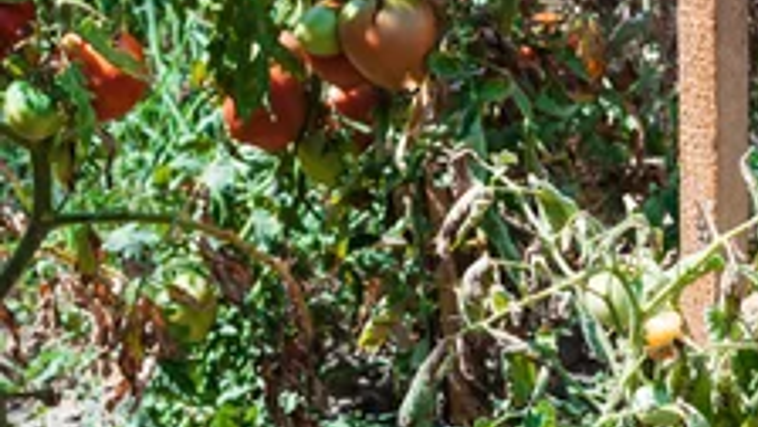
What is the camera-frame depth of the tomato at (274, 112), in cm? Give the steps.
Edge pixels: (277, 62), (277, 154)
Actual size across the line of sight: about 9.4 cm
Apparent size = 154 - 62 = 92 px
Focal length: about 2730 px
Distance from the camera = focal length * actual size / apparent size = 2730 * 9.4 / 92 = 278.9 cm
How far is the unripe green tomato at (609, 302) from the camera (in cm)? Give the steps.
Edge pixels: (610, 271), (610, 333)
Actual size across the line of sight: about 3.9 cm
Apparent size = 333 - 271 = 62 px
Distance from the camera = focal length * actual size / apparent size = 2730 * 3.9 / 62 = 171.7 cm
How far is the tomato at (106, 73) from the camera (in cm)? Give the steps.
Edge pixels: (119, 34), (119, 121)
Actual size across the line of sight: about 7.9 cm
Apparent size = 121 - 34 = 87 px
Distance from the camera = focal length * actual size / apparent size = 2730 * 7.9 / 87 = 247.9 cm
